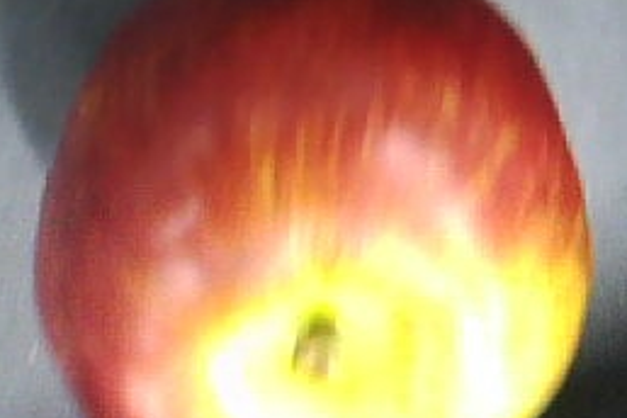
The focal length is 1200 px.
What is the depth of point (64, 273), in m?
0.15
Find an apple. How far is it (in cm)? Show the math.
Position in the image: (312, 253)
Endpoints: (51, 345), (562, 132)
Apparent span = sqrt((562 - 51)**2 + (345 - 132)**2) = 554 px
Real span ~ 6.8 cm
Distance = focal length * real span / apparent span = 1200 * 6.8 / 554 = 14.7 cm
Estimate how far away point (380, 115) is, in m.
0.13
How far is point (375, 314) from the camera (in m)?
0.14
